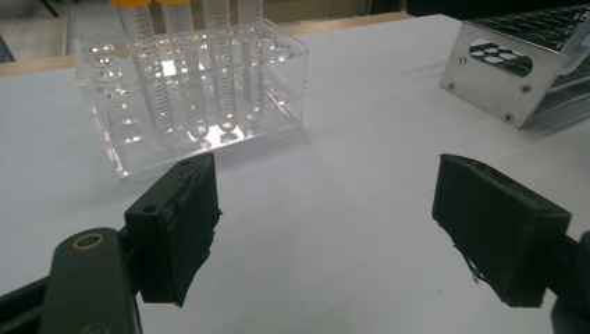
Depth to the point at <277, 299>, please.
15.7 centimetres
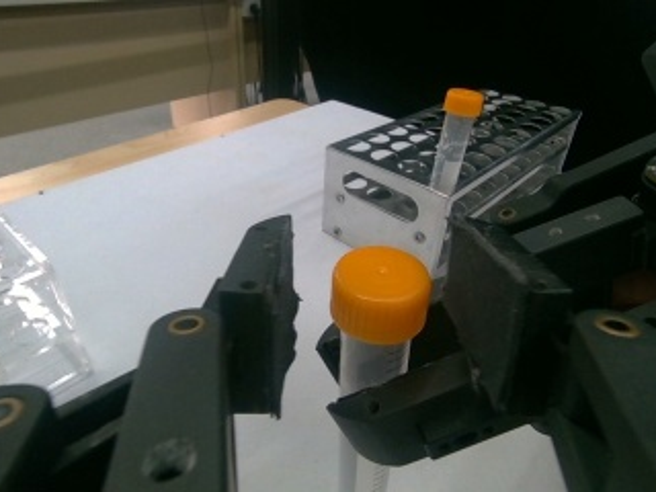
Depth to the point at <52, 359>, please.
22.4 centimetres
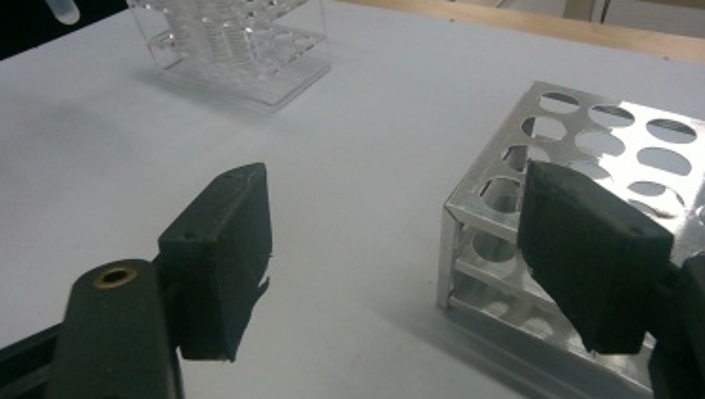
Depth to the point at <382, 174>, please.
27.4 centimetres
